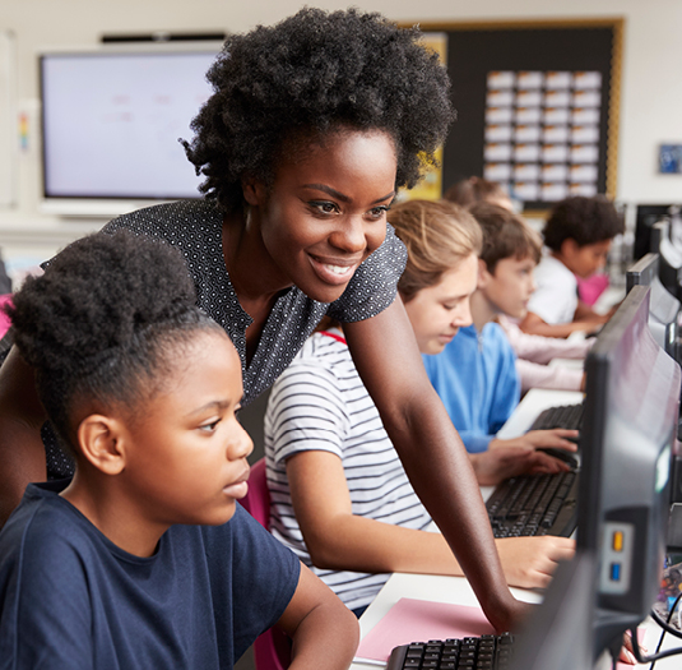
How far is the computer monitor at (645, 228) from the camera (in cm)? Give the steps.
Edges: (638, 205), (638, 260)
Actual span ≈ 22.6 cm
Span in pixels = 260 - 205 = 55 px
Focal length ≈ 810 px
Distance = focal length × actual span / span in pixels = 810 × 22.6 / 55 = 332.8 cm
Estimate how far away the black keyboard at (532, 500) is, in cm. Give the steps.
Edges: (486, 504), (576, 504)
Actual span ≈ 15.2 cm
Span in pixels = 576 - 486 = 90 px
Distance = focal length × actual span / span in pixels = 810 × 15.2 / 90 = 136.8 cm
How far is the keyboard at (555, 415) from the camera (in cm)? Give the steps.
Edges: (530, 427), (581, 426)
Actual span ≈ 12.2 cm
Span in pixels = √((581 - 530)² + (427 - 426)²) = 51 px
Distance = focal length × actual span / span in pixels = 810 × 12.2 / 51 = 193.8 cm
